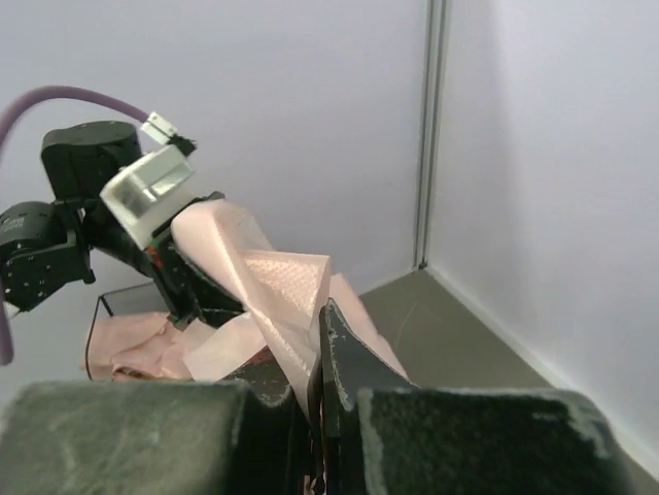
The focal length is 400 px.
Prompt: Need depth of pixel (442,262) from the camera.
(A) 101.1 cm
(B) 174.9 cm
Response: A

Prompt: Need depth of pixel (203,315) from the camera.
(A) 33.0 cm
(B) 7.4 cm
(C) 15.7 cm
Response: A

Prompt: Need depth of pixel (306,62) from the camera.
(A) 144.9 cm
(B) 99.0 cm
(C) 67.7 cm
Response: C

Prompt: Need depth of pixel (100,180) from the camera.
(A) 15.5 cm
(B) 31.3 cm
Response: B

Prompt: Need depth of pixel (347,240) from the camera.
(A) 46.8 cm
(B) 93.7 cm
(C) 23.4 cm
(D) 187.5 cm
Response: B

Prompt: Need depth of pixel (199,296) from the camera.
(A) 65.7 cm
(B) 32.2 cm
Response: B

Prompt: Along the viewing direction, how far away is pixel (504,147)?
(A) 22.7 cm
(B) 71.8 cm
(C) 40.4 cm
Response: B

